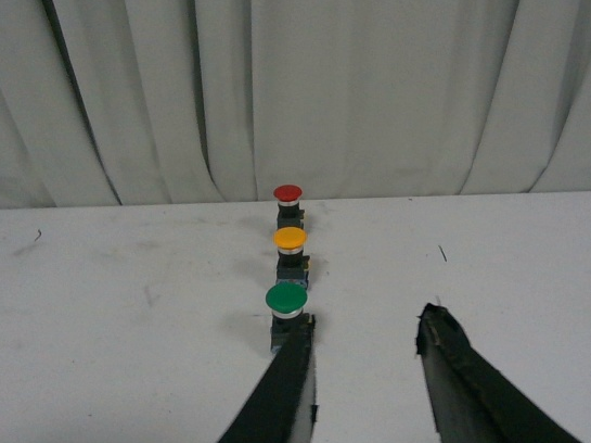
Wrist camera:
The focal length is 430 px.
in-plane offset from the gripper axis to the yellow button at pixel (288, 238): Left by 37 millimetres, down by 187 millimetres
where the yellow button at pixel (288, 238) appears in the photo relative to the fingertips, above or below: Above
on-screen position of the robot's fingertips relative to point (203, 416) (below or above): Above
